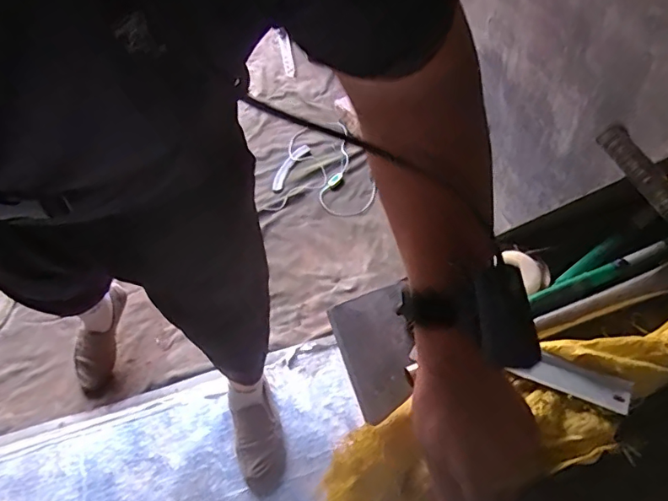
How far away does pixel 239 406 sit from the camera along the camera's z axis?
105.5cm

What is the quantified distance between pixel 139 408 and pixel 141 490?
179mm

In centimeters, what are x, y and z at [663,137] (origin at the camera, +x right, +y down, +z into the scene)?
(44.7, -15.4, 67.1)

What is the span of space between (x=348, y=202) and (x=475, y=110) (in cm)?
111.0

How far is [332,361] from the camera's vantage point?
1.154 meters

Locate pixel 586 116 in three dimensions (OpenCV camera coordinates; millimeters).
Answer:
(416, -220, 815)

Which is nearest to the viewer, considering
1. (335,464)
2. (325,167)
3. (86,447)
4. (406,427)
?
(406,427)

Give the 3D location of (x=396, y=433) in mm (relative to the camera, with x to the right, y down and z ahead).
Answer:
(55, 159, 430)

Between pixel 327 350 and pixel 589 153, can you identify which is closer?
pixel 589 153

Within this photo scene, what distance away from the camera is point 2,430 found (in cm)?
111.4

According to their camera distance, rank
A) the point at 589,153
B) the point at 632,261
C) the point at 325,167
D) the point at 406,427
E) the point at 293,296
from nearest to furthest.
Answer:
the point at 406,427
the point at 632,261
the point at 589,153
the point at 293,296
the point at 325,167

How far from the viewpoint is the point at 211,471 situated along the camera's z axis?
1.030 m

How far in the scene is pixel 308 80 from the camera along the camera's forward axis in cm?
175.0

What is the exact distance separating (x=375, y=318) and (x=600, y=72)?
1.790 feet

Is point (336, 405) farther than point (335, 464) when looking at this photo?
Yes

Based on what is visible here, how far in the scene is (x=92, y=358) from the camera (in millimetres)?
1151

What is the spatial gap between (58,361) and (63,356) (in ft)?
0.050

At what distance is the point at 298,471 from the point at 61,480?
496 mm

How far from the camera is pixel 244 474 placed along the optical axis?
1.026 metres

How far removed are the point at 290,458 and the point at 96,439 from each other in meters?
0.431

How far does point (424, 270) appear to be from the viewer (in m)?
0.365

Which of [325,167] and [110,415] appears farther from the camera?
[325,167]

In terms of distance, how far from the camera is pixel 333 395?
1.105m
